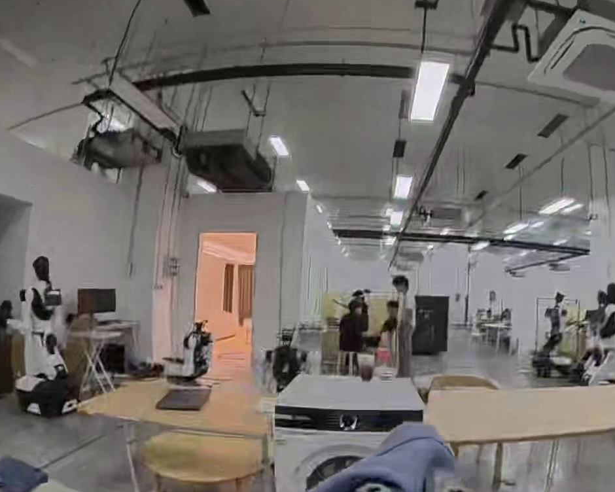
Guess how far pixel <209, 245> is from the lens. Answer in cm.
698.0
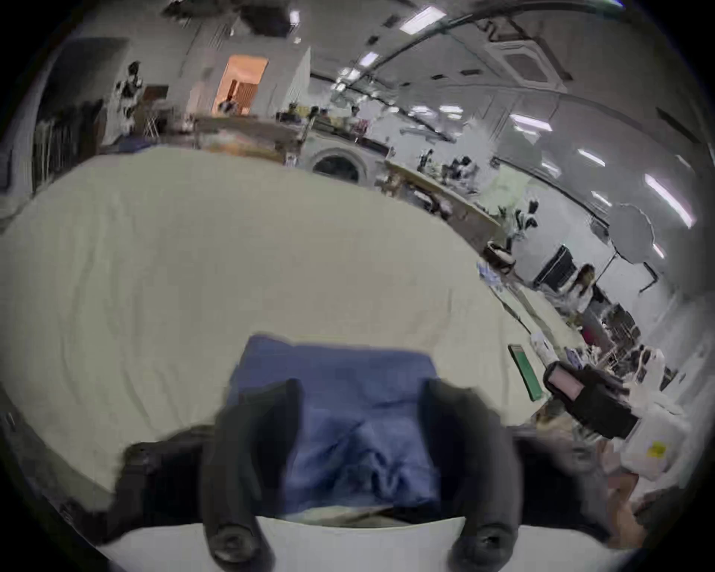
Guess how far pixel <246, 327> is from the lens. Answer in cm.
22.2
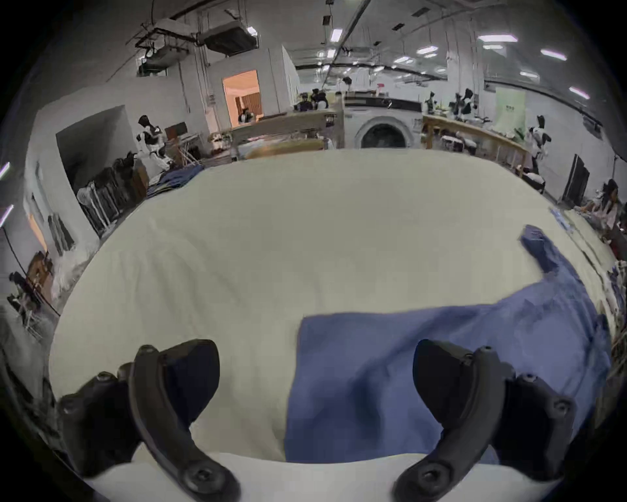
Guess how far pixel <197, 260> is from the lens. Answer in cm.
27.7
